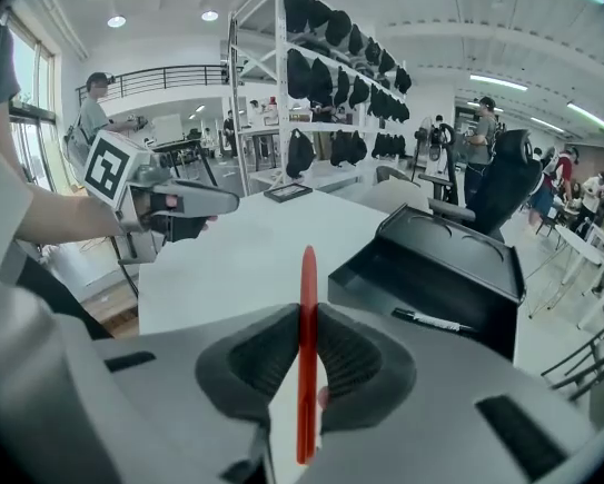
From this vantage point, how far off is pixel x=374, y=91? 95.4 cm
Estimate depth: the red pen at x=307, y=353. 10.7 cm
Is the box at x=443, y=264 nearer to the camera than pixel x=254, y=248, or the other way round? The box at x=443, y=264
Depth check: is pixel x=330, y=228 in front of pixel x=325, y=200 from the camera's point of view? Yes
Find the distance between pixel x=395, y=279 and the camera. 25.1 cm
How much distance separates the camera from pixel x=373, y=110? 108.4 cm
